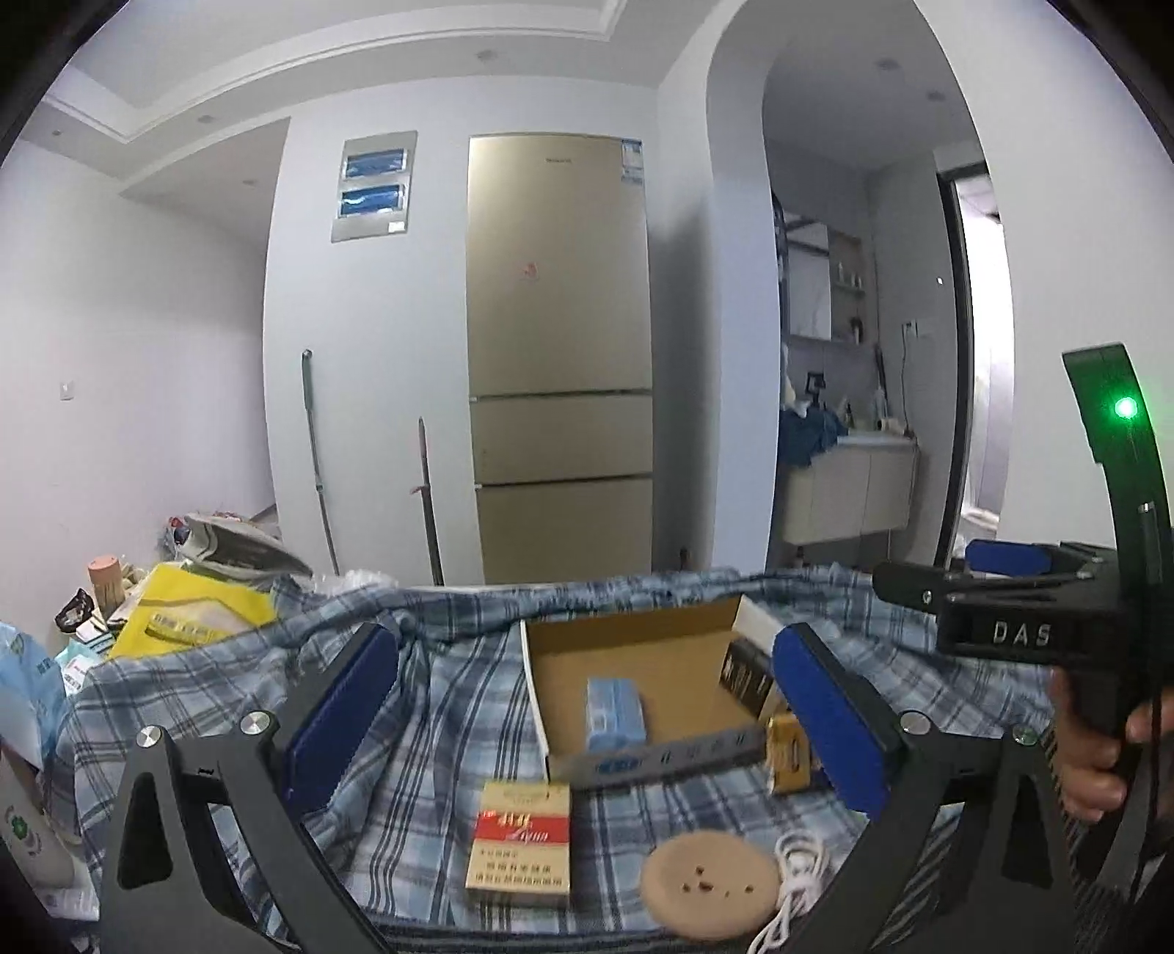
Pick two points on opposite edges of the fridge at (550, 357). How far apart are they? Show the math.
Real size ≈ 51.7 cm
Edge pixels: (469, 360), (651, 354)
Apparent size = √((651 - 469)² + (360 - 354)²) = 182 px
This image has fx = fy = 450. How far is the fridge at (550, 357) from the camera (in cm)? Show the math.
Distance from the camera = focal length · real size / apparent size = 450 · 51.7 / 182 = 127.8 cm
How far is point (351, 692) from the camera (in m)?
0.083
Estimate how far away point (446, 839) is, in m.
0.203
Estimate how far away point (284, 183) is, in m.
1.260
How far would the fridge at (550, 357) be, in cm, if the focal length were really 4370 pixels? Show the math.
Distance from the camera = focal length · real size / apparent size = 4370 · 51.7 / 182 = 1241.4 cm
